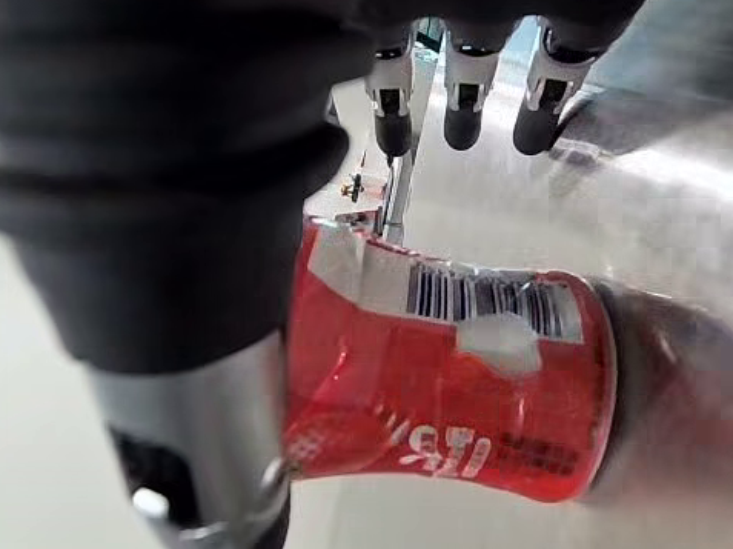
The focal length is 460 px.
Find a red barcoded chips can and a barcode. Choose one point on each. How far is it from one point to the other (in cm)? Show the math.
Red barcoded chips can: at (434, 368), depth ~ 12.0 cm
Barcode: at (447, 296), depth ~ 12.7 cm
Offset across the image ~ 1.8 cm
Depth offset = 12.7 - 12.0 = 0.7 cm
Distance = sqrt(offset across the image**2 + depth offset**2) = sqrt(1.8**2 + 0.7**2) = 1.9 cm
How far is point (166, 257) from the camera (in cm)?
5.5
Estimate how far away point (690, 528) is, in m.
0.129
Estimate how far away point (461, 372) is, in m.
0.122
